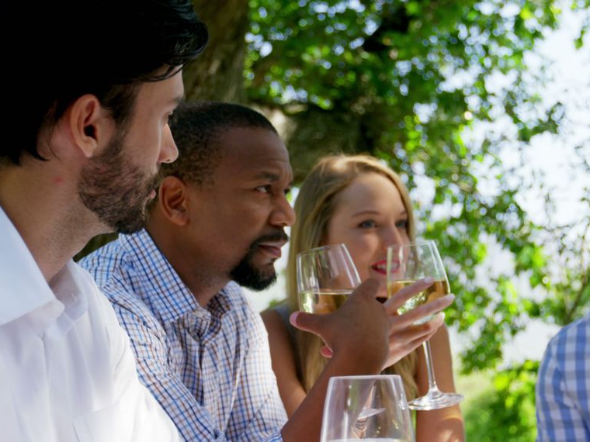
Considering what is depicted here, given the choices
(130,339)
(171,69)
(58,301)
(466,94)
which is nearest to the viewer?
(58,301)

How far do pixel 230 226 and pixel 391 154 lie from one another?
174 inches

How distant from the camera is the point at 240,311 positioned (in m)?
3.10

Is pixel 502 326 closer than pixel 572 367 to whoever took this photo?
No

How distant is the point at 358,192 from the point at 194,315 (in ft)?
4.44

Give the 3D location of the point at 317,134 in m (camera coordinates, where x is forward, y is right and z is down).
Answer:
(6.90, 0.17, -0.66)

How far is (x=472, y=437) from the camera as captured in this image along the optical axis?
10.3 m

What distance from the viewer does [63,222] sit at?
1844mm

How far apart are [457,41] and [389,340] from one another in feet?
16.3

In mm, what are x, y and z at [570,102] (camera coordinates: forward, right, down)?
(6871, 2105, -903)

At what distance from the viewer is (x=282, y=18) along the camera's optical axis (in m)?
7.31

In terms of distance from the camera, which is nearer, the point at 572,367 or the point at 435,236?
the point at 572,367

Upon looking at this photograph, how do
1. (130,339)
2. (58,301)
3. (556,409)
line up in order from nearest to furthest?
(58,301), (130,339), (556,409)

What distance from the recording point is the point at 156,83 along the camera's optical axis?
2.02 m

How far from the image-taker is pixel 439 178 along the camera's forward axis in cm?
716

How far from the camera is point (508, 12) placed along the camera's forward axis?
7160 mm

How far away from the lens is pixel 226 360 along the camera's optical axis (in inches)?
116

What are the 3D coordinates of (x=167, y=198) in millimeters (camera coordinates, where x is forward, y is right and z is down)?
(3061, -432, -75)

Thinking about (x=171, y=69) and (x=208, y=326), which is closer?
(x=171, y=69)

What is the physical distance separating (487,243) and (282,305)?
390 centimetres

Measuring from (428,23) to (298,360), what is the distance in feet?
13.0

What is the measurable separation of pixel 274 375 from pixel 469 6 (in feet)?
15.0

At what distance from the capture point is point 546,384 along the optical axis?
363 centimetres
